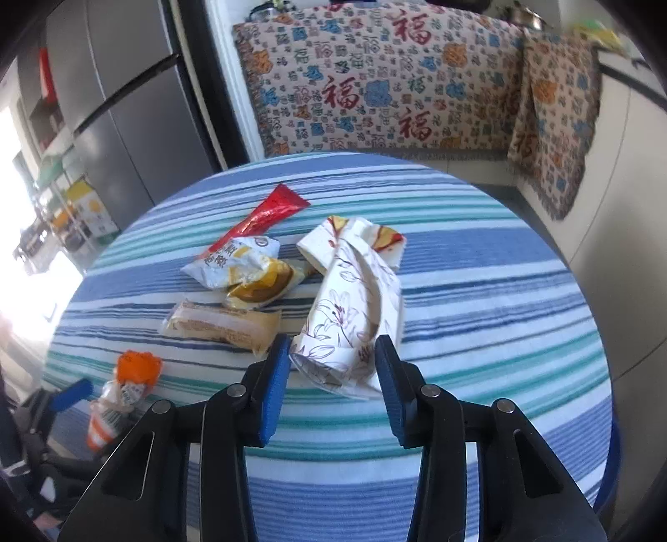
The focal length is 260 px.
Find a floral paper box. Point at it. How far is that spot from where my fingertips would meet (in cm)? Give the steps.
Where the fingertips would meet: at (333, 347), depth: about 12.9 cm
Floral paper box: at (354, 309), depth: about 13.8 cm
Ahead = object depth - fingertip depth = 13.8 - 12.9 = 0.9 cm
Right of the fingertips: about 1.2 cm
Down from the fingertips: about -1.9 cm
Straight-line distance = sqrt(ahead^2 + right^2 + down^2) = sqrt(0.9^2 + 1.2^2 + (-1.9)^2) = 2.4 cm
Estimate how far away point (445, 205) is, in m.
0.256
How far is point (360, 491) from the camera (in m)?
0.105
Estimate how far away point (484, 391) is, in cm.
13.1
